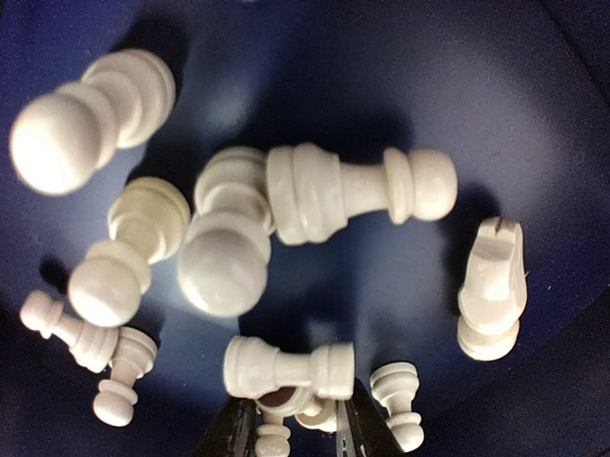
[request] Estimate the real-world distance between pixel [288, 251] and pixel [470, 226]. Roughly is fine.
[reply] 0.04 m
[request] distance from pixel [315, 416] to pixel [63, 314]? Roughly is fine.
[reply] 0.08 m
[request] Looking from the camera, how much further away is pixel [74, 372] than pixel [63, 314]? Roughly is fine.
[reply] 0.03 m
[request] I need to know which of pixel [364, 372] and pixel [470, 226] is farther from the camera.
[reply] pixel [364, 372]
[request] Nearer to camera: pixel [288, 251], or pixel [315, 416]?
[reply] pixel [288, 251]
